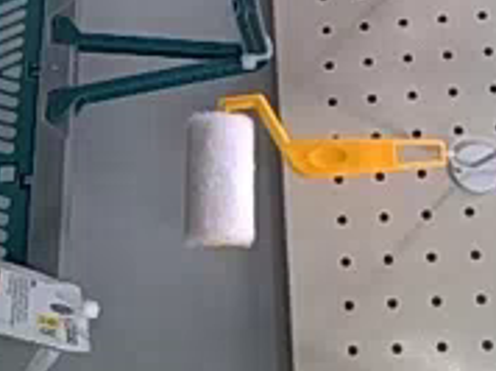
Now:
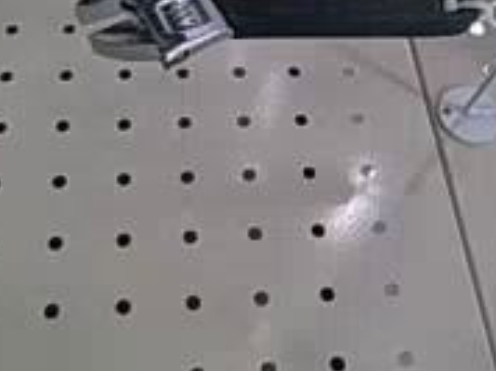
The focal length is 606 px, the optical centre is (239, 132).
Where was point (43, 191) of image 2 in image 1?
out of view
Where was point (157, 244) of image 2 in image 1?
out of view
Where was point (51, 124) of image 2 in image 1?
out of view
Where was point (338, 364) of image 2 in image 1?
out of view
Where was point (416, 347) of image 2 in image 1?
out of view
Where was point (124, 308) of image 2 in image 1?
out of view
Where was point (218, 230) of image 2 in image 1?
out of view
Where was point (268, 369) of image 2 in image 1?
out of view
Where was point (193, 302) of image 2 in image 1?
out of view
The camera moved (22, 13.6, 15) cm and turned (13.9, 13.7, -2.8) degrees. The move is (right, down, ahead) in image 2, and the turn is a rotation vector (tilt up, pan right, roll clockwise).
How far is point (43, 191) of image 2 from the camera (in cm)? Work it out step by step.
Same point in image 1: out of view, so can't triangulate
Depth by eye: about 27.0 cm
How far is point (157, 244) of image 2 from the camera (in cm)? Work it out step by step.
Same point in image 1: out of view, so can't triangulate
Depth by eye: about 26.4 cm
